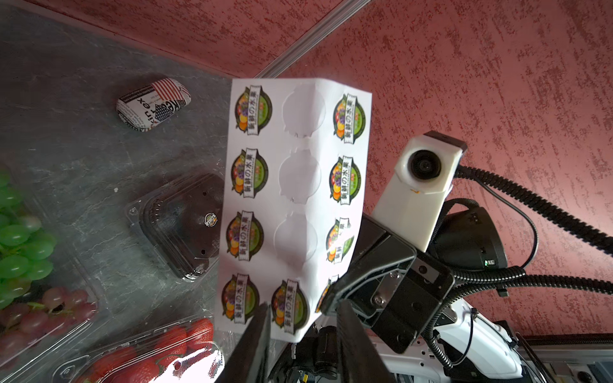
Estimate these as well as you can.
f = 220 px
- what's the side-to-side gap from the fingers to the small sticker at (345, 180)
(in cm) Answer in a sentence.
- Measured sideways from the fingers, the position of the small sticker at (345, 180) is 2.0 centimetres right.
- In the picture from the camera on the wrist, what's the up/down difference between the small sticker at (345, 180) and the gripper's direction line in cm? Answer in a sentence.
- Viewed through the wrist-mounted camera, the small sticker at (345, 180) is displaced vertically from the gripper's boresight by 4.6 centimetres up.
- Measured only along the gripper's pointing direction, how far away from the fingertips is the small sticker at (345, 180) in cm? Answer in a sentence.
- The along-axis distance from the fingertips to the small sticker at (345, 180) works out to 3.1 centimetres.
